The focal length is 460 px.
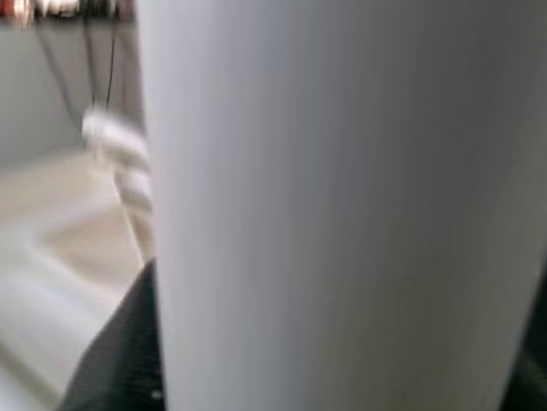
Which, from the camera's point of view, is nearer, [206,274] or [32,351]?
[206,274]

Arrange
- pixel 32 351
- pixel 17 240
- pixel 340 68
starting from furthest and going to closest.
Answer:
1. pixel 17 240
2. pixel 32 351
3. pixel 340 68

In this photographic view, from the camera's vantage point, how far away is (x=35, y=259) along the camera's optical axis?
33.3 cm

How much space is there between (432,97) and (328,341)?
0.092 feet

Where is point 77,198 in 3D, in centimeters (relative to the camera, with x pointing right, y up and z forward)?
(-18.3, 0.7, 41.4)

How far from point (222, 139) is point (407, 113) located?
1.8cm

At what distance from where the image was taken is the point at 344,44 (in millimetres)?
40

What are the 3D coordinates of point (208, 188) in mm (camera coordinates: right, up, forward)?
(-7, 2, 49)

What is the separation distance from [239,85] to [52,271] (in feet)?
1.067

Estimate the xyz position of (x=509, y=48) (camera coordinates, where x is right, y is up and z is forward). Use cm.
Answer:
(2.1, 1.4, 4.1)

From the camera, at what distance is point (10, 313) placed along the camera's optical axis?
0.276 metres

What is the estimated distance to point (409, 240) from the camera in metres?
0.047

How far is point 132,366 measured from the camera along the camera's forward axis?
6.1 cm

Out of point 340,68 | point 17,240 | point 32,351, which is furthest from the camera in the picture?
point 17,240

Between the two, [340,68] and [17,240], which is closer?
[340,68]

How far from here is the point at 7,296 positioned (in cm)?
29.5

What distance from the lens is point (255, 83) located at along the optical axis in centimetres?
4.3

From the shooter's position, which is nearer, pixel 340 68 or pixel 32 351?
pixel 340 68

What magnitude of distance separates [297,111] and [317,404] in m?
0.035

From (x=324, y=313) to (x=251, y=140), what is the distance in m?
0.020

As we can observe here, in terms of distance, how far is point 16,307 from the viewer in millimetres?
285

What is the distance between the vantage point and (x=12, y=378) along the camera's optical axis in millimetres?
216
